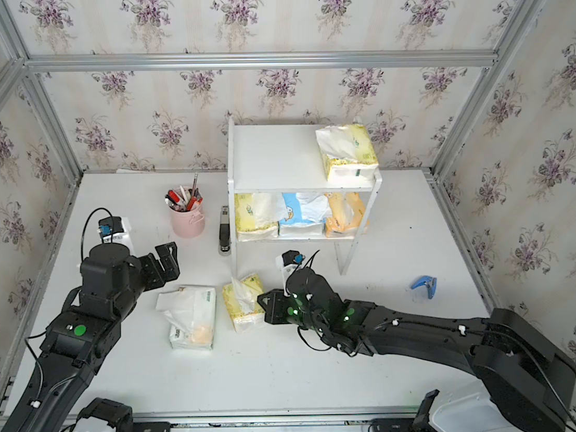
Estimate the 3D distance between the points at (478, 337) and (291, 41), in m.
0.778
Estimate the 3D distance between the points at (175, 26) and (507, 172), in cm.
91.7
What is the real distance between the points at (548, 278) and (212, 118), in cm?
91.8
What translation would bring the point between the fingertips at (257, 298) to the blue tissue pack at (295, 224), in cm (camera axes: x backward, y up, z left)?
1.2, 16.5, -8.3
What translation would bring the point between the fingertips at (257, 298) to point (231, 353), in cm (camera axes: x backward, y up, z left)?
-1.3, -12.8, 5.8
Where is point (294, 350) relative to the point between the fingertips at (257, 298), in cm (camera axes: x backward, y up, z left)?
-1.7, -12.1, -8.4
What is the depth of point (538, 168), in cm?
87.7
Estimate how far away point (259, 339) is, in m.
0.877
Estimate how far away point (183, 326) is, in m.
0.846
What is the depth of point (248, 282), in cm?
88.4
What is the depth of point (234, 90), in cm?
106.0
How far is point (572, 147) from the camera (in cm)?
79.0
